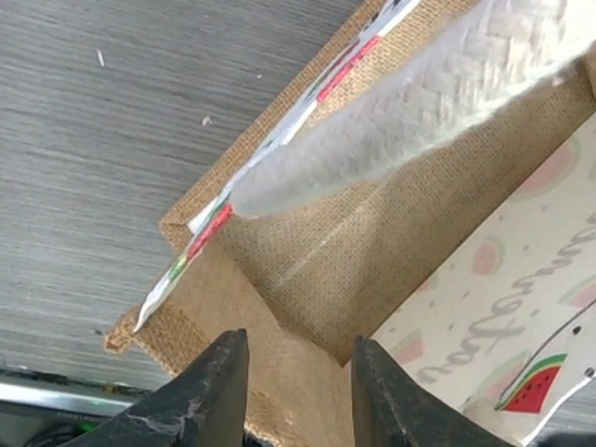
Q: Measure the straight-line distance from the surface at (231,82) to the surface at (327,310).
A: roughly 131 mm
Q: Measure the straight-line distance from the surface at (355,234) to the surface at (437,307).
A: roughly 59 mm
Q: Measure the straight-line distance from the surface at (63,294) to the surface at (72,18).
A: roughly 136 mm
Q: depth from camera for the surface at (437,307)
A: roughly 297 mm
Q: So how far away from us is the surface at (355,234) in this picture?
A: roughly 320 mm
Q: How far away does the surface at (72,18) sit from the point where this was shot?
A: roughly 284 mm
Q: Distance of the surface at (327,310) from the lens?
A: roughly 327 mm
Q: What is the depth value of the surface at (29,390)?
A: roughly 314 mm
